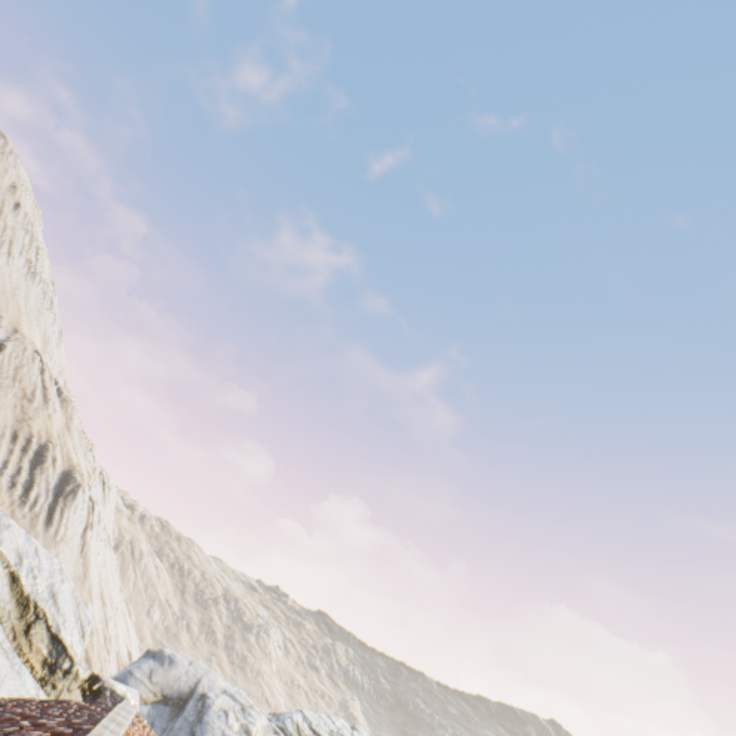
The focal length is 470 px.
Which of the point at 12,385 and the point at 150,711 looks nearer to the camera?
the point at 150,711

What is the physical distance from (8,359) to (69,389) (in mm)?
25407

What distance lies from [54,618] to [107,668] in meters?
25.1

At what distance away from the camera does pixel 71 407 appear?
55333 mm

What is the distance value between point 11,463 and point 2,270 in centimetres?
2802

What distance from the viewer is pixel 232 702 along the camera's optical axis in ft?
81.9

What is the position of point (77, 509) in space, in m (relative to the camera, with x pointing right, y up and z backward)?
(-25.25, -12.00, -43.16)

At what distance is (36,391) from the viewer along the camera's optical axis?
48848mm

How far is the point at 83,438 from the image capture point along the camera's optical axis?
54661 millimetres

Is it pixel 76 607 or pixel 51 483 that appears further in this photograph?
pixel 51 483

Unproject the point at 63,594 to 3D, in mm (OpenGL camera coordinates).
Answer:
(-11648, -8494, -19221)

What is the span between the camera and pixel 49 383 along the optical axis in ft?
174

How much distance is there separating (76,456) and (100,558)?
35.7 ft

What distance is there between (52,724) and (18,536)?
39.4 feet

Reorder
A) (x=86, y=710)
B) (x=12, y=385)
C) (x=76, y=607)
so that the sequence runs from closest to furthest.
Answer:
1. (x=86, y=710)
2. (x=76, y=607)
3. (x=12, y=385)

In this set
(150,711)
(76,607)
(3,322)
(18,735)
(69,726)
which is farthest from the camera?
(3,322)

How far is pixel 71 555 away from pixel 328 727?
2453 centimetres

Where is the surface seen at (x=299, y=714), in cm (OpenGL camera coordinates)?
(-408, -2047, -3032)

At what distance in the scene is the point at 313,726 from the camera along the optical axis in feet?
99.5

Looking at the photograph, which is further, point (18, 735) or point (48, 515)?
point (48, 515)

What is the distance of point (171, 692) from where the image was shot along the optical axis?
76.6ft

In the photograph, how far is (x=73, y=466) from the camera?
46.9 meters

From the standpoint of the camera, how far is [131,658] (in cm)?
4498
